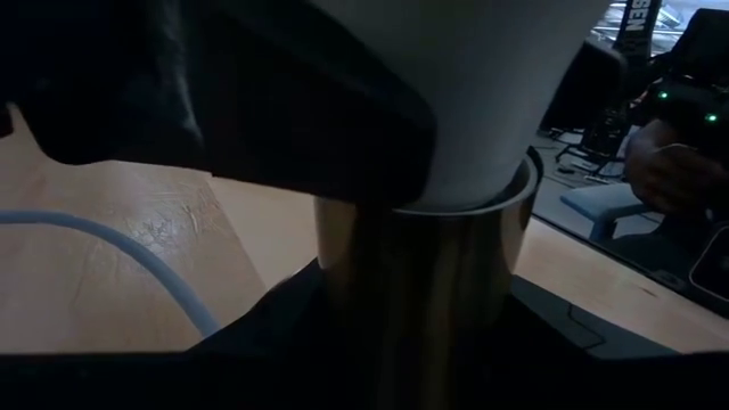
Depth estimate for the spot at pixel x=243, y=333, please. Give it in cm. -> The z-distance from the camera to the spot at pixel x=243, y=333 is 6.2 centimetres.
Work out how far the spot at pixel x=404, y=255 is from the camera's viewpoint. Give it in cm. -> The distance from the camera to the spot at pixel x=404, y=255 is 6.1 centimetres.
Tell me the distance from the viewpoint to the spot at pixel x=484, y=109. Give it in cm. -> From the viewpoint of this photo, the spot at pixel x=484, y=109 is 5.1 centimetres away.
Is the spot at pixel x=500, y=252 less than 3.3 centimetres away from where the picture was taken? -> No
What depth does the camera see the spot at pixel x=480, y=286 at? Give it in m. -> In this image, the depth of the spot at pixel x=480, y=286 is roughly 0.066 metres.
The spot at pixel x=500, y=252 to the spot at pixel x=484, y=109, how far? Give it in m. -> The actual distance between the spot at pixel x=500, y=252 and the spot at pixel x=484, y=109 is close to 0.026 metres.
